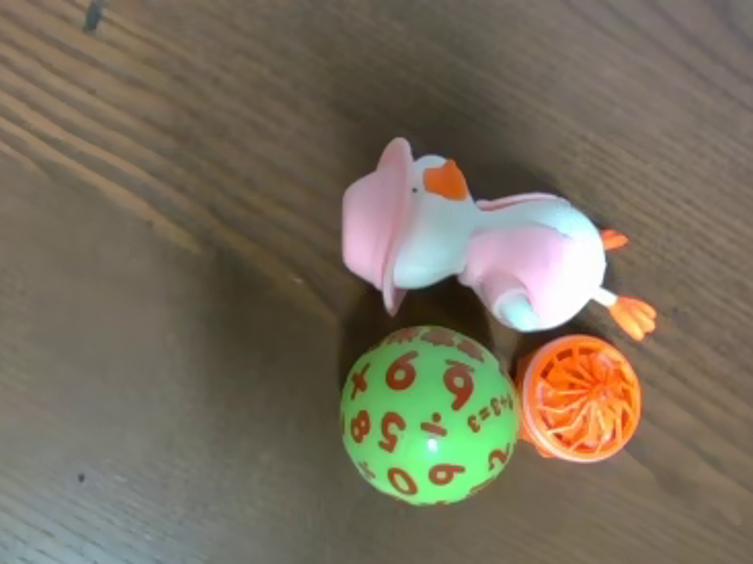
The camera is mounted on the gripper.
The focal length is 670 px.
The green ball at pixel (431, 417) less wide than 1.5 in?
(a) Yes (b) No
(b)

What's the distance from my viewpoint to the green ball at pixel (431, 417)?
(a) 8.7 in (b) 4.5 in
(a)

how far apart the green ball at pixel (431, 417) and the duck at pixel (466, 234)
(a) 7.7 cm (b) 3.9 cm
(a)

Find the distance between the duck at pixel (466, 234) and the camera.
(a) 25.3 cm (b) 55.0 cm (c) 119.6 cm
(a)

